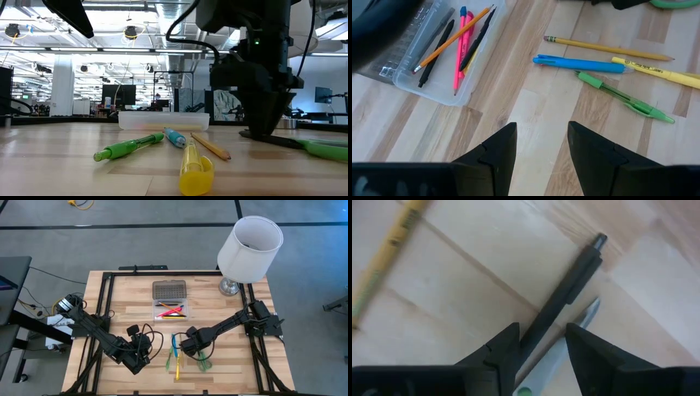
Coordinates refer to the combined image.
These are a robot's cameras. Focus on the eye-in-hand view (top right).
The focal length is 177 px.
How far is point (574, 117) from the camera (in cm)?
25.2
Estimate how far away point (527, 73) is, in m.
0.288
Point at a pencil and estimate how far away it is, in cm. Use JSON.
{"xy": [607, 49], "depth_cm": 26.6}
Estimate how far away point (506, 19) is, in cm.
33.0
